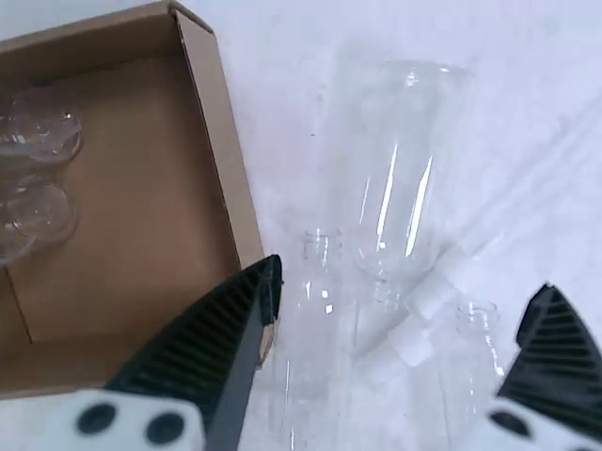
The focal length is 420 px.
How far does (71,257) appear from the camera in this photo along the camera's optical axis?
0.768 feet

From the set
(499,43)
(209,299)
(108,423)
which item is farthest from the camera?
(499,43)

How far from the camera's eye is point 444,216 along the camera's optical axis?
21.3 cm

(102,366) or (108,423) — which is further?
(102,366)

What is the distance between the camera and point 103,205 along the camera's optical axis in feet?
0.742

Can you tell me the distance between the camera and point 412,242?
8.50 inches

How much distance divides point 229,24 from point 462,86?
0.114m

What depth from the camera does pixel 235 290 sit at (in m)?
0.118

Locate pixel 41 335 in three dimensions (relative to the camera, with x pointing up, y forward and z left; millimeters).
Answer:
(-63, 244, 153)

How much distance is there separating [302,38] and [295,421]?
20.5 centimetres

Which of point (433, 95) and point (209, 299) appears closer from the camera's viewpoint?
point (209, 299)

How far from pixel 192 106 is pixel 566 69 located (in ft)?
0.585

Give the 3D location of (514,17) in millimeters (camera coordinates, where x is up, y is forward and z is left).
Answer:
(95, 193, -94)

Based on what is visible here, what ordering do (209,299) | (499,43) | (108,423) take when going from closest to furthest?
(108,423)
(209,299)
(499,43)

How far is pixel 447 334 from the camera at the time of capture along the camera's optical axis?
0.740 feet

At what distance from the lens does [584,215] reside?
209 millimetres

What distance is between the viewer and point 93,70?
211 mm

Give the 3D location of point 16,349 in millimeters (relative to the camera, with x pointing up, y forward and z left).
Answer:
(-69, 237, 163)

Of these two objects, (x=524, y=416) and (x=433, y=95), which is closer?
(x=524, y=416)

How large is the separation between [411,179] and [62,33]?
15.9 centimetres

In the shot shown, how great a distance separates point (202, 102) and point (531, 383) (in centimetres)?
14.4

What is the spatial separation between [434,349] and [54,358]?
19.9cm

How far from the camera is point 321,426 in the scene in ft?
0.793
